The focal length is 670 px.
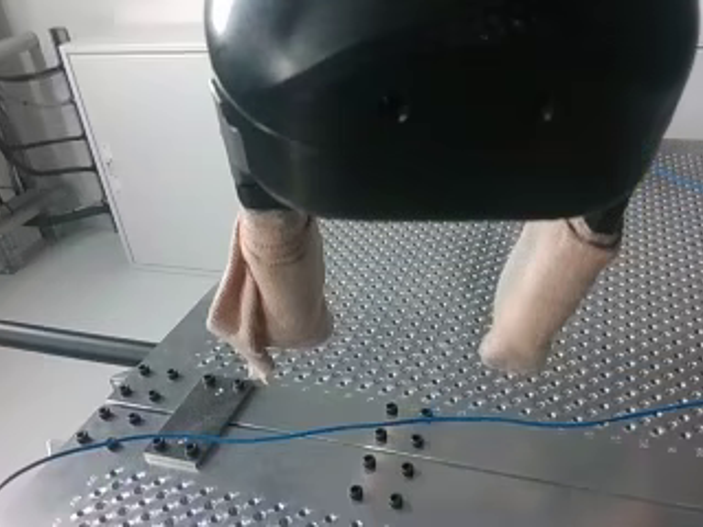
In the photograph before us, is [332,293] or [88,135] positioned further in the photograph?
[88,135]

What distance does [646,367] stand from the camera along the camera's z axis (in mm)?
571

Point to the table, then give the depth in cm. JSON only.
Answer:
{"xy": [695, 273], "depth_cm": 69.2}

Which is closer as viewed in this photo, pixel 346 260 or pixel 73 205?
pixel 346 260

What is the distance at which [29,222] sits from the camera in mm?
2340

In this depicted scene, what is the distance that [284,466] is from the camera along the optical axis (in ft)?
1.682

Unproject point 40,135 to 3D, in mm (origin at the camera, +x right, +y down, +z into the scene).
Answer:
(-1039, -429, 2301)

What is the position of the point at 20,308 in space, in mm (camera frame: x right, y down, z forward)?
(-983, 135, 2030)

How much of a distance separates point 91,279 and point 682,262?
6.064 ft

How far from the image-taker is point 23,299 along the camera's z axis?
81.56 inches

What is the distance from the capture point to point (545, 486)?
472 millimetres

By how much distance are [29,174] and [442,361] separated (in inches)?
83.64

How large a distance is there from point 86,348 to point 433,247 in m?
0.406

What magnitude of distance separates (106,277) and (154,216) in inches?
11.12

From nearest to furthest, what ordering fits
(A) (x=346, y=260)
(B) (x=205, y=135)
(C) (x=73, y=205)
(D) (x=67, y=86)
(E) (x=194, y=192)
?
1. (A) (x=346, y=260)
2. (B) (x=205, y=135)
3. (E) (x=194, y=192)
4. (D) (x=67, y=86)
5. (C) (x=73, y=205)

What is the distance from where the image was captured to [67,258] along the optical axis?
2283mm

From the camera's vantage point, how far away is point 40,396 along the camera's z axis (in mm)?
1716

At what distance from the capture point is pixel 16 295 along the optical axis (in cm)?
210.1
